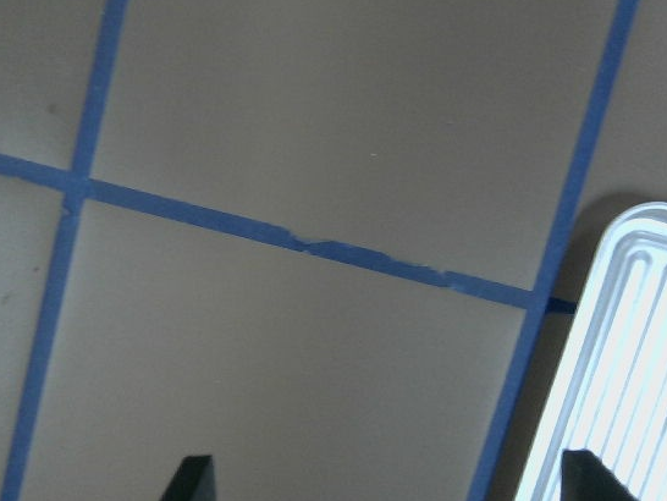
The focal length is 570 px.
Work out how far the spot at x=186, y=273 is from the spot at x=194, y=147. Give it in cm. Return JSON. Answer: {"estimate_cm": 6.2}
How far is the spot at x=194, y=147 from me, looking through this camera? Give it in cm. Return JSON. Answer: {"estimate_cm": 27.6}
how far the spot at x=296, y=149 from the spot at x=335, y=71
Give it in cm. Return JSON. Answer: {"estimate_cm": 4.2}
